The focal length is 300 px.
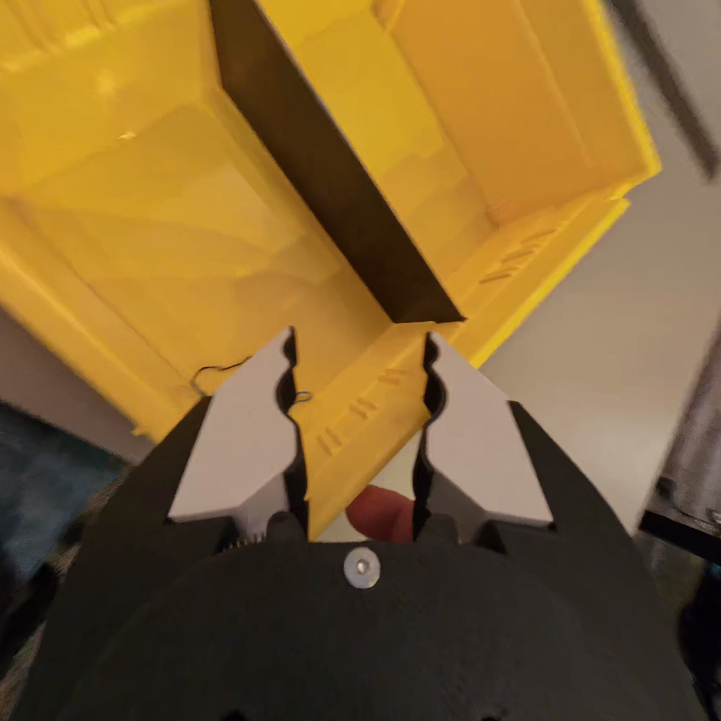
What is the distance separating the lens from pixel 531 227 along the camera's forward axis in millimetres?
217

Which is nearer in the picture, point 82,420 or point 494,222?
point 82,420

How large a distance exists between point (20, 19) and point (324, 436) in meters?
0.194

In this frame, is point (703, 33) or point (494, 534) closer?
point (494, 534)

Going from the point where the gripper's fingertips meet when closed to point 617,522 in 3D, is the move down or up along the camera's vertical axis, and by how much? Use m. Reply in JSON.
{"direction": "down", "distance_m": 0.047}

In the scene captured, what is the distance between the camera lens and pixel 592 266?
0.305 m

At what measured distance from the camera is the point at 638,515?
336 millimetres

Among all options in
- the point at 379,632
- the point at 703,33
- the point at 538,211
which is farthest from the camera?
the point at 703,33

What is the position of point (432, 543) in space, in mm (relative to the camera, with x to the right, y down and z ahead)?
(13, 34, 56)

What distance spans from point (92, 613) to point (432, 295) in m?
0.166

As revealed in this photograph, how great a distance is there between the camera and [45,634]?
0.148 ft

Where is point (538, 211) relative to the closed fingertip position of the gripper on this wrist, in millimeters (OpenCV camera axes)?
(134, -98, 76)

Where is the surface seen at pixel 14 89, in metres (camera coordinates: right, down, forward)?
(-0.138, -0.108, 0.121)

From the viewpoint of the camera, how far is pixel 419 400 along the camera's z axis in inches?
5.17

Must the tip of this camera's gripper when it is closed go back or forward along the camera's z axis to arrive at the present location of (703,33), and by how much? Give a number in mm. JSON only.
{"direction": "forward", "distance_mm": 209}

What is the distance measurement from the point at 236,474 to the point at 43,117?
0.188 meters

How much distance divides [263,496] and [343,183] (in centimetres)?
15.8

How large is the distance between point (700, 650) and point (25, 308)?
8.907ft

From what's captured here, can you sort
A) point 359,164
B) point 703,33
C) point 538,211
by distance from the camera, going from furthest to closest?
point 703,33 → point 538,211 → point 359,164

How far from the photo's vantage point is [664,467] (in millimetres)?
1526

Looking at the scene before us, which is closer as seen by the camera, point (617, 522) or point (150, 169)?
point (617, 522)

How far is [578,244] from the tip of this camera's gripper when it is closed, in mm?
123

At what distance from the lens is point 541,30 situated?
16.5 centimetres

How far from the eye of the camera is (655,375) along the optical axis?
1.125 feet

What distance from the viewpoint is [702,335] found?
37.5cm

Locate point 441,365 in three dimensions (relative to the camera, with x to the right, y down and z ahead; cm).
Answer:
(2.9, 0.2, 10.7)

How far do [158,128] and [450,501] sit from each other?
0.245m
